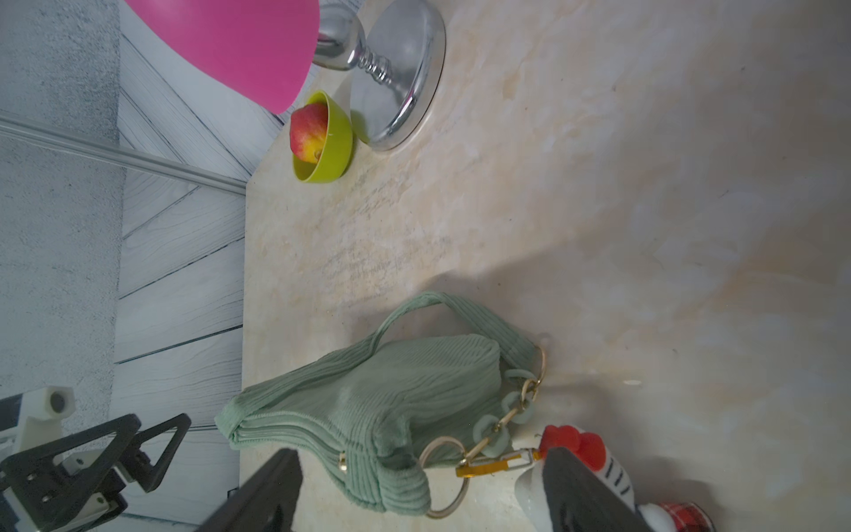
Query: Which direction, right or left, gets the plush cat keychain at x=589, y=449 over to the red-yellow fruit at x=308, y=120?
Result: Left.
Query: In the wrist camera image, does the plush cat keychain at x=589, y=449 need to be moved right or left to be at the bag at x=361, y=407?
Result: Left.
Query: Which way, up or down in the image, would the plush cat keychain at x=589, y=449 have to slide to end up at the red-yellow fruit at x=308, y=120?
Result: Up.
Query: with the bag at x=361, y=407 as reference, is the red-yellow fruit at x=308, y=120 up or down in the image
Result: Up.
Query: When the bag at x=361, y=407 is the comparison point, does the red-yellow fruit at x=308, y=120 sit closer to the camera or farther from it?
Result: Farther.
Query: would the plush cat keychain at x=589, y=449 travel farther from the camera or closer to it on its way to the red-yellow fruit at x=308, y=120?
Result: Farther.
